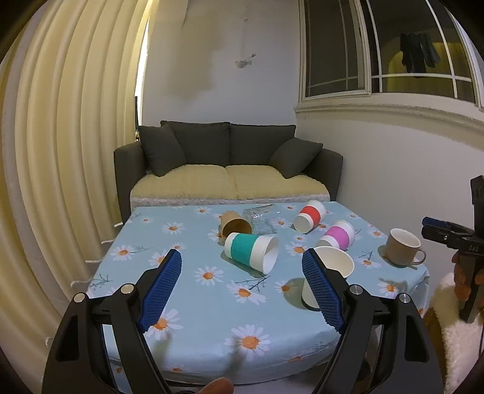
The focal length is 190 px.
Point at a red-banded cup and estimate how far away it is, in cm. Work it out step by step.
Pixel: (310, 217)
Endpoints: (300, 210), (318, 224)
Size in pixels = √((318 − 300)² + (224 − 210)²) = 23 px
Physical size ≈ 6.3 cm
Depth = focal length × physical size / size in pixels = 190 × 6.3 / 23 = 52.0 cm
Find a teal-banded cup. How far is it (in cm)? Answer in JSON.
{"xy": [251, 252], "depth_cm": 32.6}
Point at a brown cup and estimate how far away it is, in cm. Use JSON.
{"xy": [234, 227], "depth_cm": 42.8}
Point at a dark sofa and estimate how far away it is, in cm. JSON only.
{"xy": [227, 161], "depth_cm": 141.5}
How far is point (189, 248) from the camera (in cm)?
40.0
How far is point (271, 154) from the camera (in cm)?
140.6
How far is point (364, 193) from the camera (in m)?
0.883
